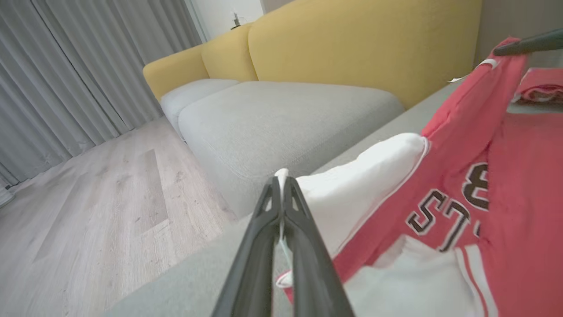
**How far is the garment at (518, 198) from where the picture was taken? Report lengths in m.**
Roughly 0.20 metres

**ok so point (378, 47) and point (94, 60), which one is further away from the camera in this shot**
Point (94, 60)

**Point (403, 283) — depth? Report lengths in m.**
Roughly 0.18 metres

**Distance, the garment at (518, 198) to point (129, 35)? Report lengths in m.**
Roughly 3.59 metres

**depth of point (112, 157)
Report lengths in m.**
Roughly 2.09 metres

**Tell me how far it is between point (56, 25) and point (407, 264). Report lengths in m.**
Roughly 3.64 metres

